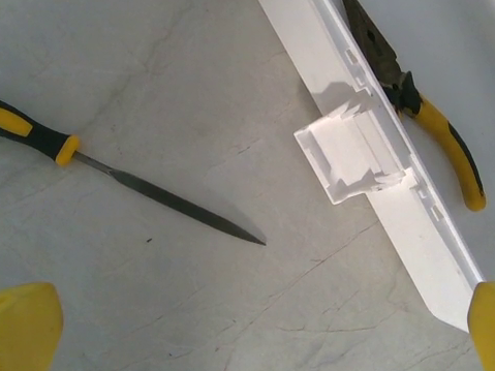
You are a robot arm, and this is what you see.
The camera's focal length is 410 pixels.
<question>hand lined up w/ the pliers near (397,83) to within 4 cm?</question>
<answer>Nope.</answer>
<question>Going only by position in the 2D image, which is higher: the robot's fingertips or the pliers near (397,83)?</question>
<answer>The pliers near (397,83).</answer>
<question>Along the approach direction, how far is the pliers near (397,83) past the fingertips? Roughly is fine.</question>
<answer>0.18 m.</answer>
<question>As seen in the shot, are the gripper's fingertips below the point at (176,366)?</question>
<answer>Nope.</answer>
